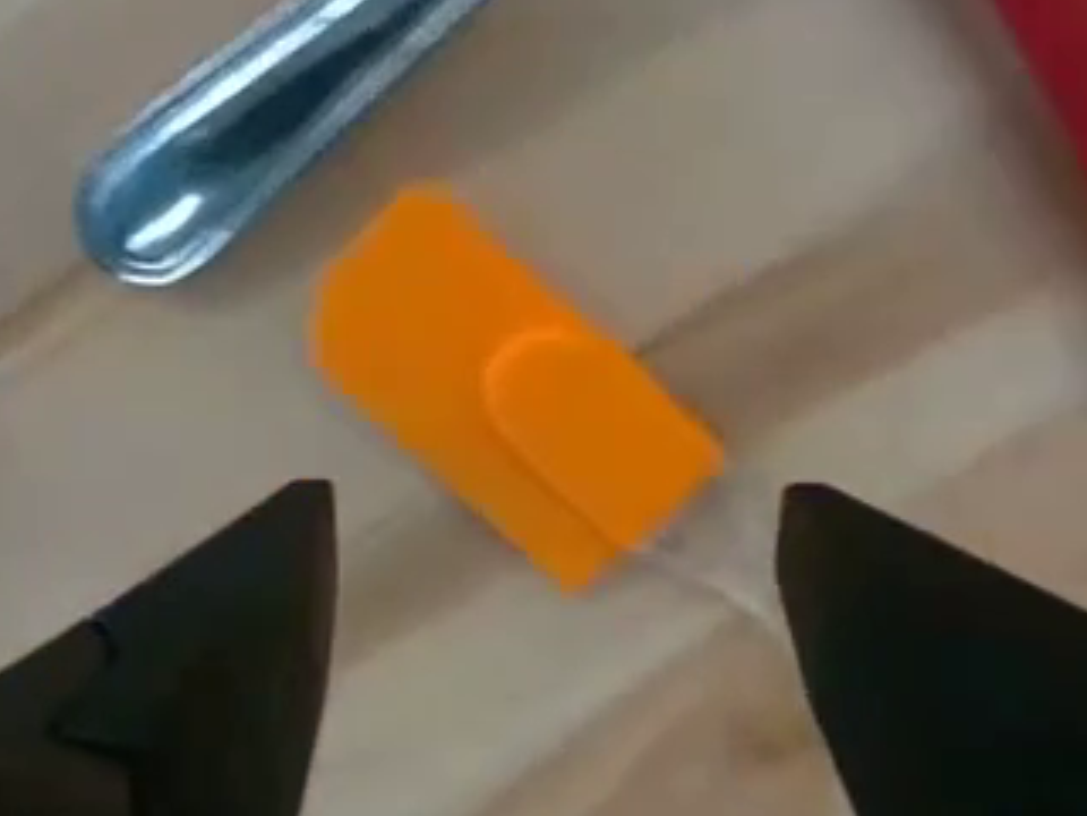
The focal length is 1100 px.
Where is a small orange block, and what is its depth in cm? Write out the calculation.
Pixel: (504, 409)
Endpoints: (346, 249), (658, 527)
Size in the image = sqrt((658 - 346)^2 + (527 - 249)^2) = 418 px
True size ≈ 5.9 cm
Distance = focal length * true size / size in the image = 1100 * 5.9 / 418 = 15.5 cm
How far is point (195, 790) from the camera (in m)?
0.068
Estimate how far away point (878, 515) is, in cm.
9.6
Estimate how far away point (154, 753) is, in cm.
6.1
